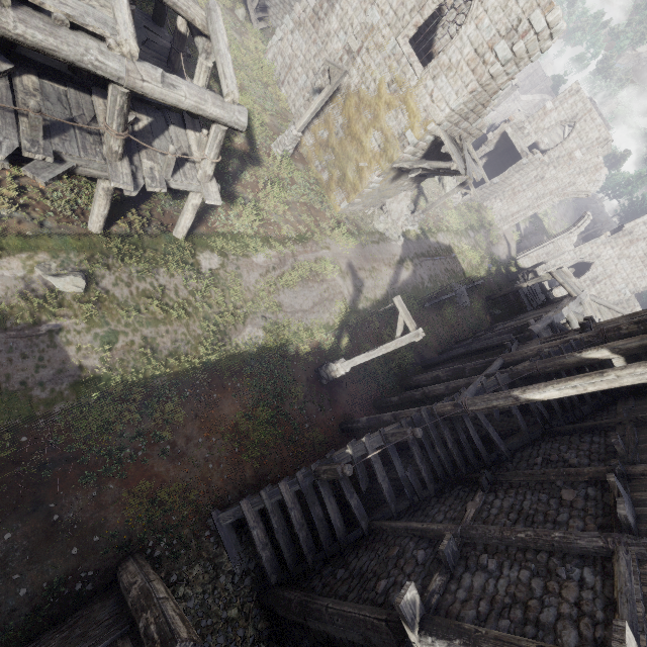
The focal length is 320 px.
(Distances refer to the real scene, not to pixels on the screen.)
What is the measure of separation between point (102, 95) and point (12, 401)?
26.0ft

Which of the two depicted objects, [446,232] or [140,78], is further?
[446,232]

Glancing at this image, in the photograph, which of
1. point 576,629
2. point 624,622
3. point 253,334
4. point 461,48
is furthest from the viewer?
point 461,48

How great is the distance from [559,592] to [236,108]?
39.7ft

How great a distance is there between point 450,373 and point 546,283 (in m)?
26.3

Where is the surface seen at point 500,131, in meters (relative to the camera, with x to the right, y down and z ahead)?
(15.36, -16.58, 28.00)

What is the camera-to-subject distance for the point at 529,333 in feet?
47.8

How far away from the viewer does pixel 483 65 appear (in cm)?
1259

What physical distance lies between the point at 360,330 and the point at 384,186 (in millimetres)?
8474

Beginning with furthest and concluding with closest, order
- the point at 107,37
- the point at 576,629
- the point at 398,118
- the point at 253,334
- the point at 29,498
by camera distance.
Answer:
1. the point at 398,118
2. the point at 253,334
3. the point at 29,498
4. the point at 107,37
5. the point at 576,629

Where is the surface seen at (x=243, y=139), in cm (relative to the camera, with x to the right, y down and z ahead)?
(-402, -922, 1617)

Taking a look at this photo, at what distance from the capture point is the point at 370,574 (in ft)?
24.2

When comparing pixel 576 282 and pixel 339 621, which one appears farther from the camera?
pixel 576 282

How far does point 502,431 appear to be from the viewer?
38.2 ft

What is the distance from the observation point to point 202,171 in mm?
9562

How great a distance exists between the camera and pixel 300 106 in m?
19.5

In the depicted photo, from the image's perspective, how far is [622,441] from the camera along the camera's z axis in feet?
26.3

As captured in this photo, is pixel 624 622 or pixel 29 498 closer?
pixel 624 622

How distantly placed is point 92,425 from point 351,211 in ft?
54.0

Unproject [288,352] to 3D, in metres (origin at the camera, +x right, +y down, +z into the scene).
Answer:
(-1.37, 1.13, 12.70)

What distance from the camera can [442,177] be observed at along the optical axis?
29281 millimetres

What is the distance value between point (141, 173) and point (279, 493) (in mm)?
9502

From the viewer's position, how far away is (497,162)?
33.3 m
